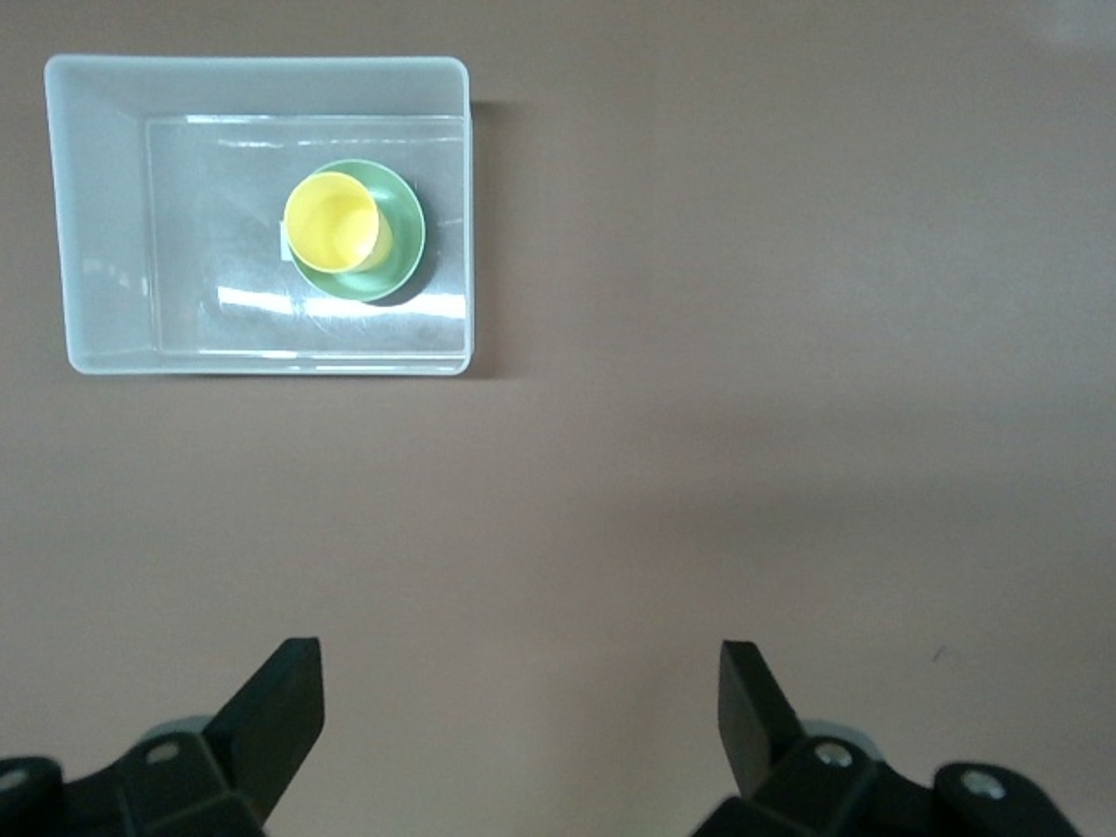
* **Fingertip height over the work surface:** 0.478 m
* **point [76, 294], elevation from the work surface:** 0.084 m
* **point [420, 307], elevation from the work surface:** 0.000 m
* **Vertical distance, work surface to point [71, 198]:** 0.080 m
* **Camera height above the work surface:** 0.634 m
